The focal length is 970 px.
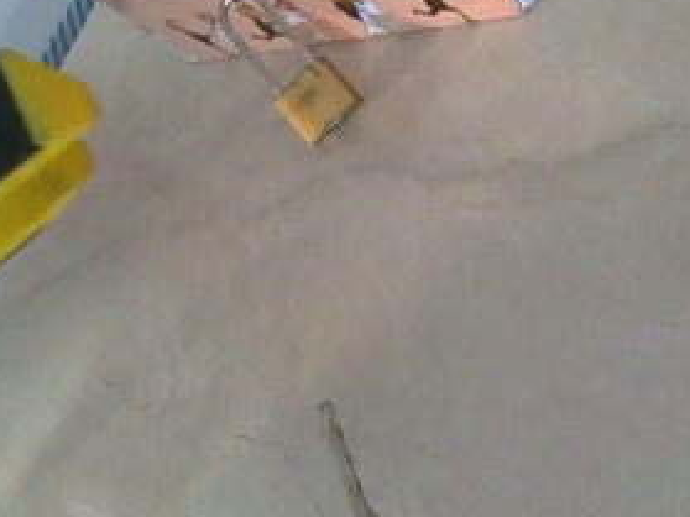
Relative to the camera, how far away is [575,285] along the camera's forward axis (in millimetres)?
310

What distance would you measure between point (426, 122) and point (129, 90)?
0.25 meters

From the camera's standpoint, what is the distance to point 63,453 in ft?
1.55

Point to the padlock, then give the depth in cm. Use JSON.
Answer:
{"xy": [320, 102], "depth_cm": 41.6}

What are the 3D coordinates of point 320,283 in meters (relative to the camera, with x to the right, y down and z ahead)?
(-0.009, 0.010, 0.396)

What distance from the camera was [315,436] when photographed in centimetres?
36.3

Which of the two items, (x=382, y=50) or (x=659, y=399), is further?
(x=382, y=50)

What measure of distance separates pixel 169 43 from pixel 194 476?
0.770 ft

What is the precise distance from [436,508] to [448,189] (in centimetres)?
12.0

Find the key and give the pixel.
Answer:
[357,498]

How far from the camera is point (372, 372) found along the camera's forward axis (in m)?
0.36

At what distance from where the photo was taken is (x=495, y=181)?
1.154 ft

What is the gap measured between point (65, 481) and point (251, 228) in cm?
14.8

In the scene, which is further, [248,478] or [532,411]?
[248,478]

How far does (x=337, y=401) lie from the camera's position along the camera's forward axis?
0.36 m

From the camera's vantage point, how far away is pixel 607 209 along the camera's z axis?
313 millimetres

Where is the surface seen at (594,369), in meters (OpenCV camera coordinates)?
(0.077, 0.034, 0.293)

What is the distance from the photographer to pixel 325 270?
15.59 inches

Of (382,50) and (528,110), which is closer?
(528,110)
